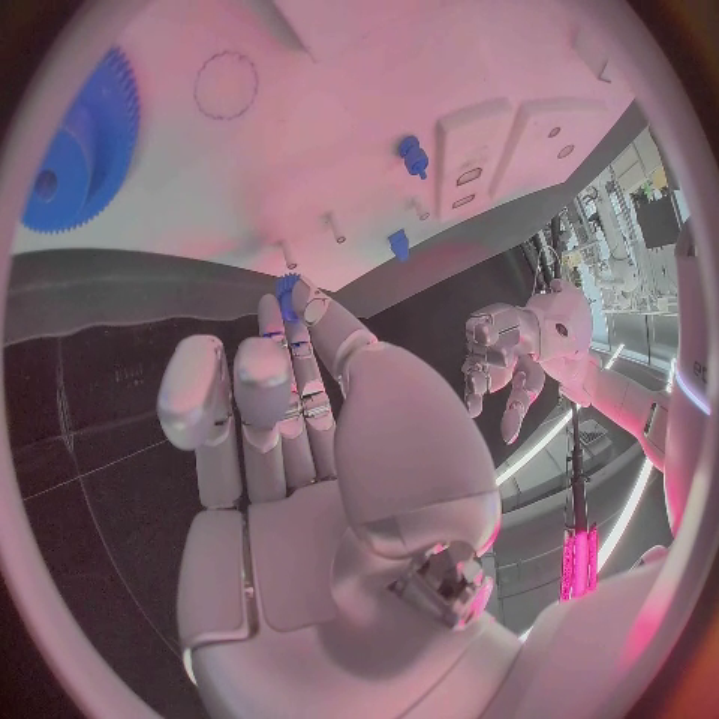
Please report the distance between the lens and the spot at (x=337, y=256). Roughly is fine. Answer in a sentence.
The estimated depth of the spot at (x=337, y=256) from the camera is 203 millimeters.

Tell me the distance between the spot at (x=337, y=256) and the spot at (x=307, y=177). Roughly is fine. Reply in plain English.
Straight-line distance, the spot at (x=337, y=256) to the spot at (x=307, y=177): 110 millimeters.

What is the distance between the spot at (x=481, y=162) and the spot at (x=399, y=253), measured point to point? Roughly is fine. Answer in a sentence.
The Euclidean distance from the spot at (x=481, y=162) to the spot at (x=399, y=253) measures 110 millimeters.

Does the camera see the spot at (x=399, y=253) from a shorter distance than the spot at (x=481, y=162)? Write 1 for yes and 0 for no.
0

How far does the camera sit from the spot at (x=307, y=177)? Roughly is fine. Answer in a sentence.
The estimated depth of the spot at (x=307, y=177) from the camera is 94 millimeters.

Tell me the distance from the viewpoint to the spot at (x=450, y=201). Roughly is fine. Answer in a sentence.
By my estimate, the spot at (x=450, y=201) is 154 millimeters from the camera.

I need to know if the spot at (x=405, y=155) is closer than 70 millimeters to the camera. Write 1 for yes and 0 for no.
0

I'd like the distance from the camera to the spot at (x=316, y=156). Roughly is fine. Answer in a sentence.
The camera is separated from the spot at (x=316, y=156) by 84 millimeters.

